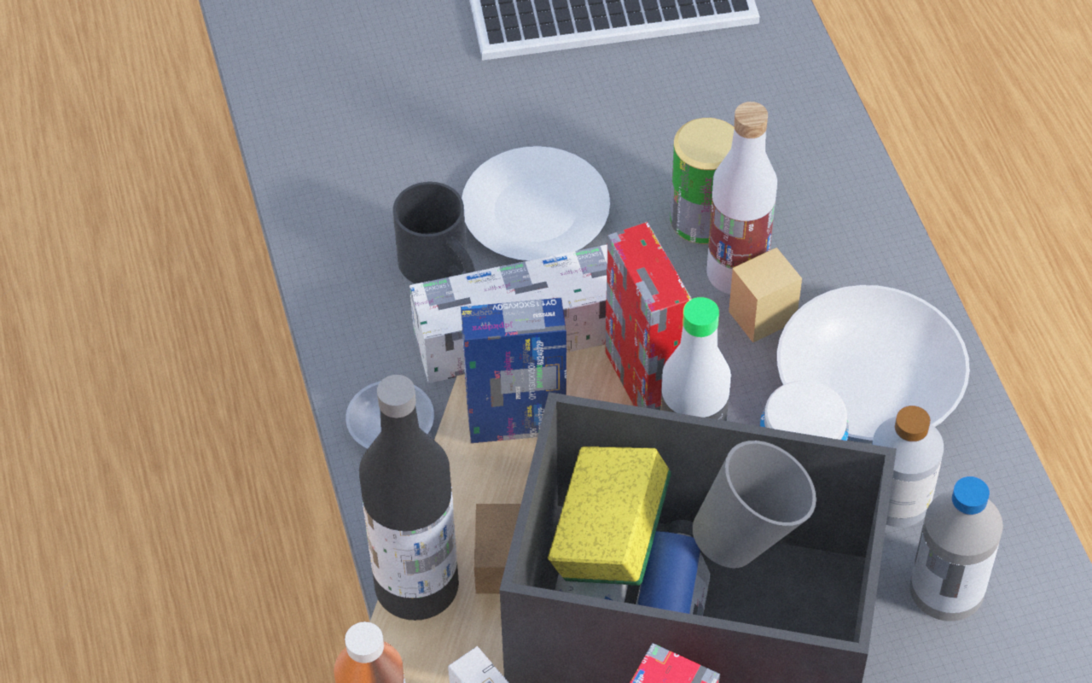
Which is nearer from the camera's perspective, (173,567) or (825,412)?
(825,412)

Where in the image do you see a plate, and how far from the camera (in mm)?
(535,202), 2340 mm

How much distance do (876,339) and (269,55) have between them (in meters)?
0.73

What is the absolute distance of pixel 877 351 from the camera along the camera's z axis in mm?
2225

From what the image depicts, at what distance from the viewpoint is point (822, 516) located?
6.720ft

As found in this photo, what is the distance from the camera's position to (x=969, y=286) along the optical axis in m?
3.14

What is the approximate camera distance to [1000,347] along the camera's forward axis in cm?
308.1

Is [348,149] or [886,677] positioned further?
[348,149]

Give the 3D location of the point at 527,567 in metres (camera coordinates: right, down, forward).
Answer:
(-0.016, 0.192, 1.972)

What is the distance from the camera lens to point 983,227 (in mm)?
3204

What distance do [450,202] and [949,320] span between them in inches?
19.54

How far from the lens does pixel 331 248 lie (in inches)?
91.08

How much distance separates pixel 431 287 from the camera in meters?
2.19

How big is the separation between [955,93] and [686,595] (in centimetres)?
158.7

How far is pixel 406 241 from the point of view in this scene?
2237mm

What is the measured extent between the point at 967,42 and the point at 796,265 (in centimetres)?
123.3

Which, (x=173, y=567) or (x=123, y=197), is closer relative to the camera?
(x=173, y=567)

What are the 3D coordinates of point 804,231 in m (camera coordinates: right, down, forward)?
(0.259, -0.110, 2.320)

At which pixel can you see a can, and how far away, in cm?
[696,175], 222.6 cm
